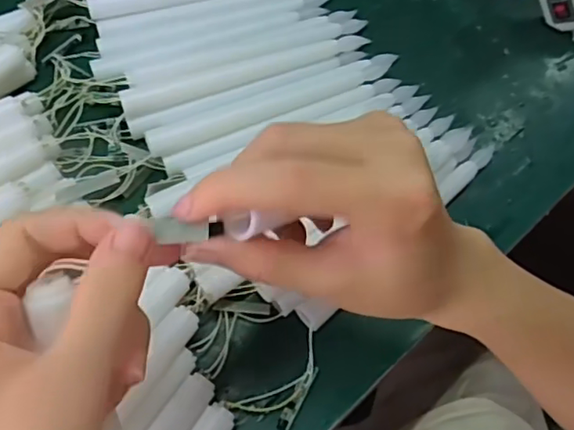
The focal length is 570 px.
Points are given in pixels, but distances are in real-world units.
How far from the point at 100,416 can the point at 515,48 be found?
377 mm

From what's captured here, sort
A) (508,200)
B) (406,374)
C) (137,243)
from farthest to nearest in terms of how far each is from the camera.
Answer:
(406,374)
(508,200)
(137,243)

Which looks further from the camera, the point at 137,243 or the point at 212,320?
the point at 212,320

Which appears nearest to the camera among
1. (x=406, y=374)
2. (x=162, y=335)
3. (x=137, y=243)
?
(x=137, y=243)

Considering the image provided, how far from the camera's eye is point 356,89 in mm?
382

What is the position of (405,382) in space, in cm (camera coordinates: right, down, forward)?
(12.2, 17.1, 59.7)

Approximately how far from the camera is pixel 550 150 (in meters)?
0.375

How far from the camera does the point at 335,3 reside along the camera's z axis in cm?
42.1

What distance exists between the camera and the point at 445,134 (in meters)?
0.374

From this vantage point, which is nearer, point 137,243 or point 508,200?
point 137,243

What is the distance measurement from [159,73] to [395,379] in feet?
1.306

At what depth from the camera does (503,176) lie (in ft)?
1.207

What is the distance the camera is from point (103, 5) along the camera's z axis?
39.1 cm

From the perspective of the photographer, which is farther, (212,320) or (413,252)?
(212,320)

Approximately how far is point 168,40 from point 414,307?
0.274 m

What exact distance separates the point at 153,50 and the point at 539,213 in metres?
0.278

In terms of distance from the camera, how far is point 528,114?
38.8 centimetres

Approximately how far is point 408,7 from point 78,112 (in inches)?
9.90

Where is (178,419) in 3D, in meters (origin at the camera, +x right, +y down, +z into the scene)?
(-0.055, 0.103, 0.302)

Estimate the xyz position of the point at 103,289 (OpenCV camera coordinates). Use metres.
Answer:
(-0.055, 0.022, 0.178)

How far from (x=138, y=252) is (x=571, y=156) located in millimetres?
307

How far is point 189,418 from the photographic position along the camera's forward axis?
0.991 feet

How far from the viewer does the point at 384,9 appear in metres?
0.422
